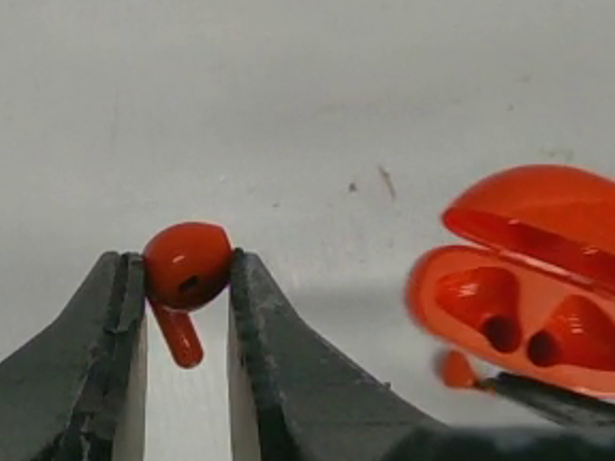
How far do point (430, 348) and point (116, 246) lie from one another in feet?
0.47

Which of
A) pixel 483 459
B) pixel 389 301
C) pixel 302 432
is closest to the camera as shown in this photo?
pixel 483 459

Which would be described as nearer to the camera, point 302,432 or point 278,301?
point 302,432

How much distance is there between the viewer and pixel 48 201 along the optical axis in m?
0.34

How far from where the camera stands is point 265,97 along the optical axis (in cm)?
36.7

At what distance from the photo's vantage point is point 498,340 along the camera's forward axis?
6.94 inches

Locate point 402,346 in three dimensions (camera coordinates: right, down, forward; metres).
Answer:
(0.039, 0.049, 0.372)

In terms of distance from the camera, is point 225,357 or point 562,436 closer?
point 562,436

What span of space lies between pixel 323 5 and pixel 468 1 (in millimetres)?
71

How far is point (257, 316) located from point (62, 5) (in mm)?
277

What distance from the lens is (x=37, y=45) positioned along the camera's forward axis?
0.34 meters

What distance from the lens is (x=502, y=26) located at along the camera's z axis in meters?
0.40

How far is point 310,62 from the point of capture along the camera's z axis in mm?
374

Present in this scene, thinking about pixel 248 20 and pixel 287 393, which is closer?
pixel 287 393

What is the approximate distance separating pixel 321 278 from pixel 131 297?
246 millimetres

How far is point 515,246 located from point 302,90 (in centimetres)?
21.4

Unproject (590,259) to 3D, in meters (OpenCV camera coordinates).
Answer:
(0.053, 0.005, 0.168)

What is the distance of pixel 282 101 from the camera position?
368mm

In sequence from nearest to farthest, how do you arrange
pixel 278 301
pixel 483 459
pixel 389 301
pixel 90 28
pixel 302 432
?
pixel 483 459 → pixel 302 432 → pixel 278 301 → pixel 90 28 → pixel 389 301

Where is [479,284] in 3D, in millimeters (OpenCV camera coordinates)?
(34, 11, 177)

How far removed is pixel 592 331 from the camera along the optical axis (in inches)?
6.90

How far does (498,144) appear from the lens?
39.5 cm

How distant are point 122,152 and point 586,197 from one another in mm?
224
